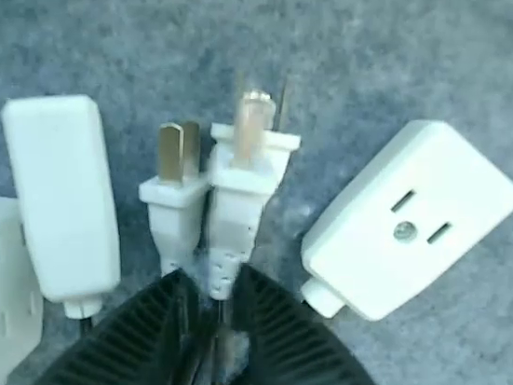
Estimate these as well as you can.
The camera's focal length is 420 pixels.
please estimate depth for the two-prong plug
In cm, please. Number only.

10.6

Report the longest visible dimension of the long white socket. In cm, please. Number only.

6.1

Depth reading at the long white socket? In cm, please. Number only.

10.1

